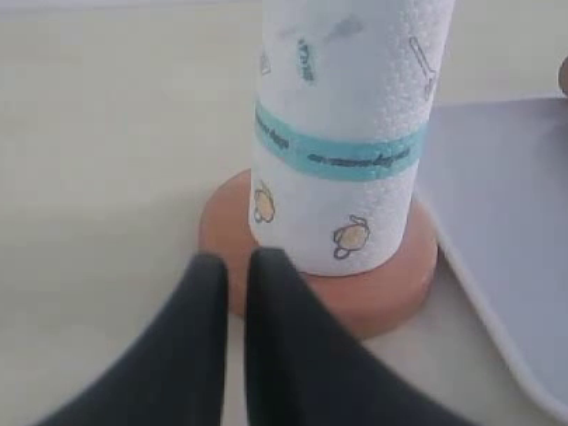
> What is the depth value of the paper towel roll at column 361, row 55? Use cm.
The paper towel roll at column 361, row 55 sits about 25.7 centimetres away.
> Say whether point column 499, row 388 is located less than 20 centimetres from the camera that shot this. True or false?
false
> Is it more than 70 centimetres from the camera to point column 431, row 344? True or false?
false
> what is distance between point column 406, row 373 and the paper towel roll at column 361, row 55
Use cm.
16.0 centimetres or so.
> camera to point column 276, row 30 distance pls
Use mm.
That's 265 millimetres.
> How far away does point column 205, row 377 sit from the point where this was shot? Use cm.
It's roughly 7.8 centimetres from the lens.
